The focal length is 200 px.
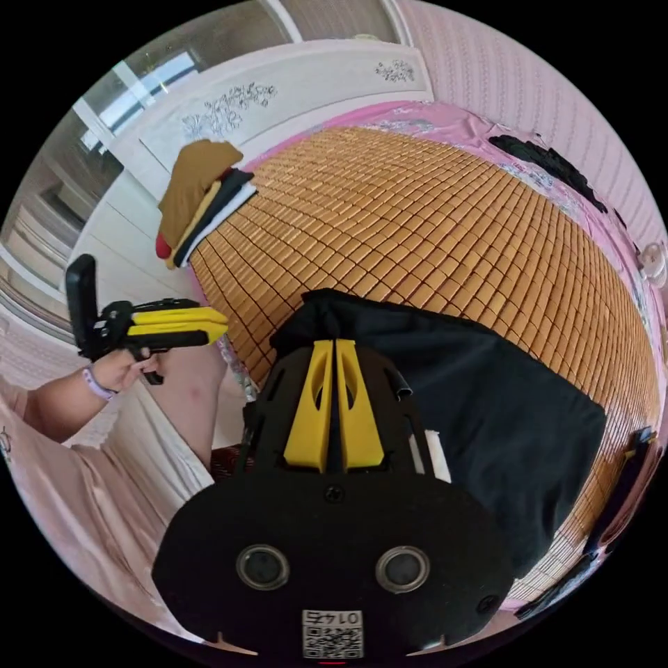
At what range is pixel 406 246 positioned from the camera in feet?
0.983

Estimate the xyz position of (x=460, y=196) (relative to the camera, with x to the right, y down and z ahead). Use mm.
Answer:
(280, -318, 308)

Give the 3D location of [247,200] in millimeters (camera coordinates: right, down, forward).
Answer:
(-274, -437, 484)

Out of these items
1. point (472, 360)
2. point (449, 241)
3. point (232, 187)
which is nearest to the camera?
point (472, 360)

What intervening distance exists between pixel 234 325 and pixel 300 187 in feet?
1.375

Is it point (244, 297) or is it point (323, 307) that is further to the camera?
point (244, 297)

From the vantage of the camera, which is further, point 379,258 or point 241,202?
point 241,202

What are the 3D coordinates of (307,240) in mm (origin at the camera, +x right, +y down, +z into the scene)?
(-54, -197, 354)

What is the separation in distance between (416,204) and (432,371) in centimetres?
33.6

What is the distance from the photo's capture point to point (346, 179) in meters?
0.410

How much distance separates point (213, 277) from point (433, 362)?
0.496 metres

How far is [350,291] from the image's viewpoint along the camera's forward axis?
0.967 feet

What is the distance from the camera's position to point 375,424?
2.72 inches

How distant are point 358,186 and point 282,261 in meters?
0.268

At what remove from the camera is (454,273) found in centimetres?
27.0

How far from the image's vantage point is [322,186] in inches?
16.49

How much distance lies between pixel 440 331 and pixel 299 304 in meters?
0.214

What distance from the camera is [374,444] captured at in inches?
2.46

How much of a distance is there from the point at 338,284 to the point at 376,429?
0.871 feet

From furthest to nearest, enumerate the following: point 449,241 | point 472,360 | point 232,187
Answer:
point 232,187, point 449,241, point 472,360

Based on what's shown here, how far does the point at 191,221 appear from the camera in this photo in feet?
1.337

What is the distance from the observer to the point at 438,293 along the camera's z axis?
26.5 centimetres

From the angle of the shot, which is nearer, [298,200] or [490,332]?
[490,332]
